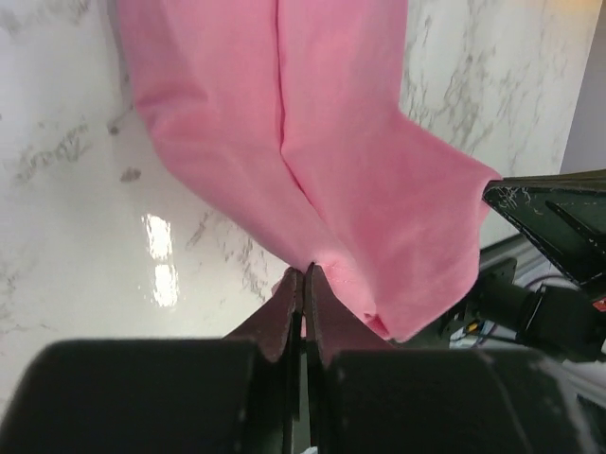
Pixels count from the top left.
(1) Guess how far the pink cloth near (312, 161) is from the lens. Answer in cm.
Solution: 25.8 centimeters
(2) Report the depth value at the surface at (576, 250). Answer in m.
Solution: 0.220 meters
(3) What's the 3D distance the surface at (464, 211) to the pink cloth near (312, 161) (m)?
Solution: 0.104 meters
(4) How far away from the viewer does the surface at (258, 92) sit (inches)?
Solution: 8.9 inches
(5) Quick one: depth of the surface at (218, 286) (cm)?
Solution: 25.2 centimeters
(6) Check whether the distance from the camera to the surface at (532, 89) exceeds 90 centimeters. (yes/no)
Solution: no
